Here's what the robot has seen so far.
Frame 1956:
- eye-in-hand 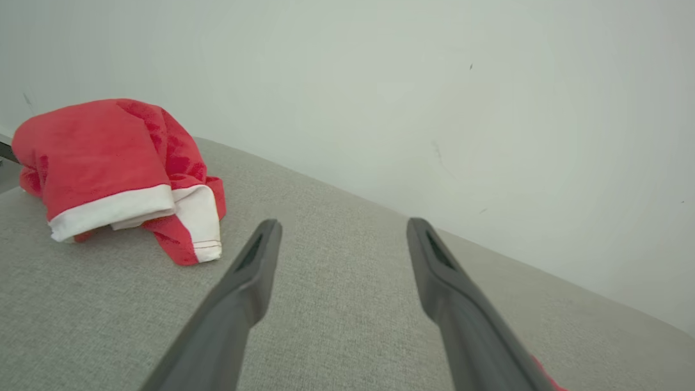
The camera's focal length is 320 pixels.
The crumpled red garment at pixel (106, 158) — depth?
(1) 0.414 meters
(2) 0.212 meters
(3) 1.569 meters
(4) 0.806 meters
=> (2)
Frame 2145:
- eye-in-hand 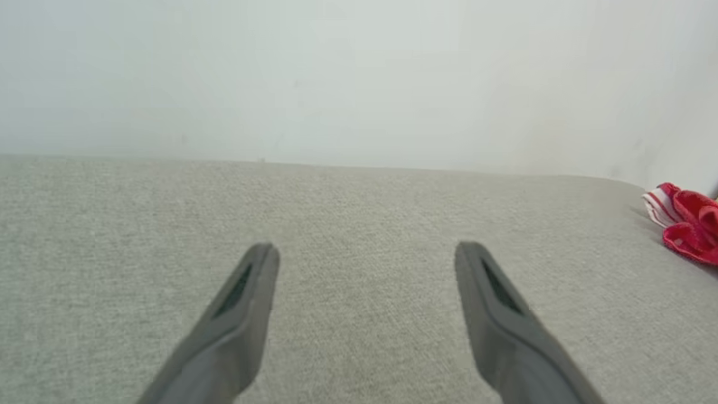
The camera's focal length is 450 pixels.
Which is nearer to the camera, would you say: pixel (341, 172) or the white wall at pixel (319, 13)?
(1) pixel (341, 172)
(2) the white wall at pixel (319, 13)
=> (1)
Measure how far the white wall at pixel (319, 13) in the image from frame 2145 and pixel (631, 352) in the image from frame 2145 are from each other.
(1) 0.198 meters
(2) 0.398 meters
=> (2)
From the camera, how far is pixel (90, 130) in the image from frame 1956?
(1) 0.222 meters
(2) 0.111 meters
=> (1)
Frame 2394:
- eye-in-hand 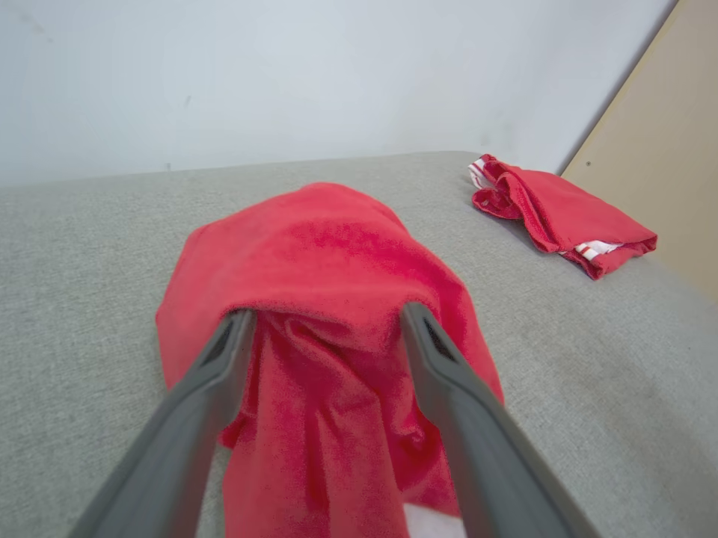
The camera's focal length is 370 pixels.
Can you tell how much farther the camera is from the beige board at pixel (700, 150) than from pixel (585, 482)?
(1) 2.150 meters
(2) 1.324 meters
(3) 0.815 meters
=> (3)
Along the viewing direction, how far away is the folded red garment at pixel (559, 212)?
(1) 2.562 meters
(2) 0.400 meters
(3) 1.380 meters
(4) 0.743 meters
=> (2)
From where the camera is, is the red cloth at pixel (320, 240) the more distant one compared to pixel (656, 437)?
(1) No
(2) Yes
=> (1)
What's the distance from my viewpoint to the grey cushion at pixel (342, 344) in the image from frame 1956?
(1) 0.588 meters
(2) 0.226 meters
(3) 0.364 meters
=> (2)
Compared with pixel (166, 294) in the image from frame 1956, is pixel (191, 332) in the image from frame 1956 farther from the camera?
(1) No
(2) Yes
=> (1)
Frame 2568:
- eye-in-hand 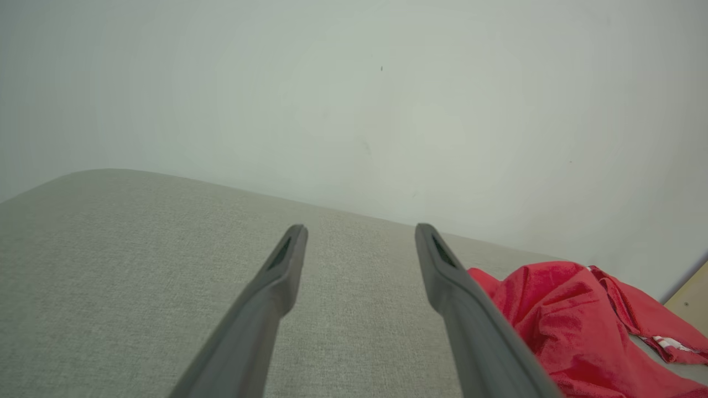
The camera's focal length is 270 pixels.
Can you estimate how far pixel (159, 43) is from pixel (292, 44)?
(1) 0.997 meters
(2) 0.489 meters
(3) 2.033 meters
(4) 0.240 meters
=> (4)
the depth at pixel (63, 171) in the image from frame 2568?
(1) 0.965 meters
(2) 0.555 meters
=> (2)
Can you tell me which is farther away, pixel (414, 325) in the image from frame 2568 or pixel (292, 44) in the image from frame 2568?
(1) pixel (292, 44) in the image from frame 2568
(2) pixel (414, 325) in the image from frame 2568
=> (1)
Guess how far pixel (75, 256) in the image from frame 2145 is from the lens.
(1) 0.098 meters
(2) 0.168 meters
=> (2)
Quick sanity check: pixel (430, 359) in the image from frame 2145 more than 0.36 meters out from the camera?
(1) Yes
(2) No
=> (2)
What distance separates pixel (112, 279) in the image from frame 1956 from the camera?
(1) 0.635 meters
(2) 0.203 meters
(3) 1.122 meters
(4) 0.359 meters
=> (2)
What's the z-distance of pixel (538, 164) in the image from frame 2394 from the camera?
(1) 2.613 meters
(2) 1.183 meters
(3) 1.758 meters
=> (2)
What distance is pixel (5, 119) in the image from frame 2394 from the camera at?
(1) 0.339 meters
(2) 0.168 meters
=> (1)
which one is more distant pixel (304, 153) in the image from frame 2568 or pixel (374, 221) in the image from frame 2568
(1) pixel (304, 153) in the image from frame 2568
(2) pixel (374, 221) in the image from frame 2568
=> (1)
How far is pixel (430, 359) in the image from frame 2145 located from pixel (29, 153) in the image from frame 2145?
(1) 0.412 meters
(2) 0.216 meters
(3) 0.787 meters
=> (1)
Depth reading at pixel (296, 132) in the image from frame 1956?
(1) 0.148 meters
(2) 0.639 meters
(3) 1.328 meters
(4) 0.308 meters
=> (2)
